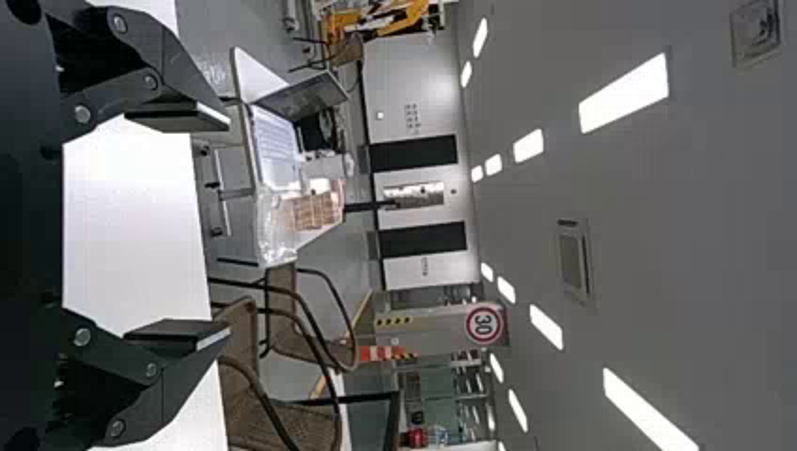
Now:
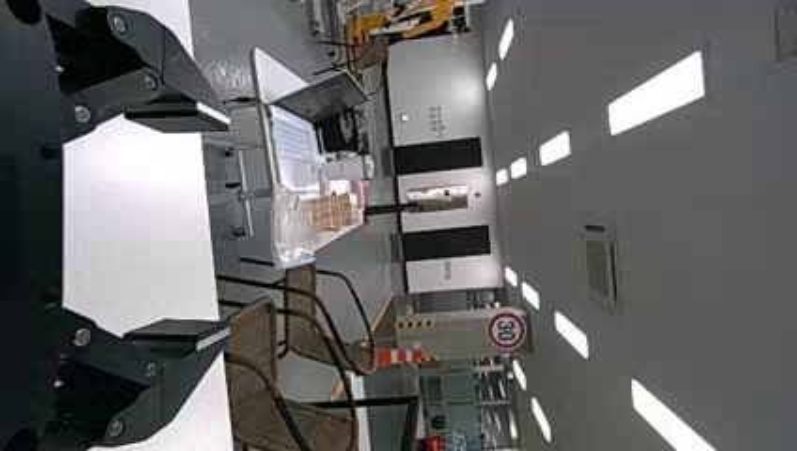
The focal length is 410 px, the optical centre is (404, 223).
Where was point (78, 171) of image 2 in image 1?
[77, 172]
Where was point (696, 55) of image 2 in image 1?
[660, 56]
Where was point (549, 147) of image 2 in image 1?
[523, 145]
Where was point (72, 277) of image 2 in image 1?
[73, 278]
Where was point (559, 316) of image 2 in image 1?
[534, 310]
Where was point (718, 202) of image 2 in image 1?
[682, 196]
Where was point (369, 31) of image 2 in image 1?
[343, 27]
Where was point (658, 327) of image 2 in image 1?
[628, 318]
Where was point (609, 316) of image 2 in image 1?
[582, 308]
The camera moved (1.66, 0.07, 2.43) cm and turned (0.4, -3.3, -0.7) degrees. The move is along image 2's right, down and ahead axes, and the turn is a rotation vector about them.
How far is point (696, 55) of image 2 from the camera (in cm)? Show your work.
Same point in image 1: (660, 56)
Lens distortion: small
Without the rotation = (660, 56) rotated by (-0.4, 3.3, 0.7) degrees = (695, 56)
Shift in x = 695 − 696 = -1 px, too small to triangulate
Estimated depth ≈ 235.3 cm
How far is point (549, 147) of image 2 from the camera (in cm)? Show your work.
Same point in image 1: (523, 145)
Lens distortion: small
Without the rotation = (523, 145) rotated by (-0.4, 3.3, 0.7) degrees = (550, 148)
Shift in x = 550 − 549 = 1 px, too small to triangulate
Estimated depth ≈ 548.2 cm
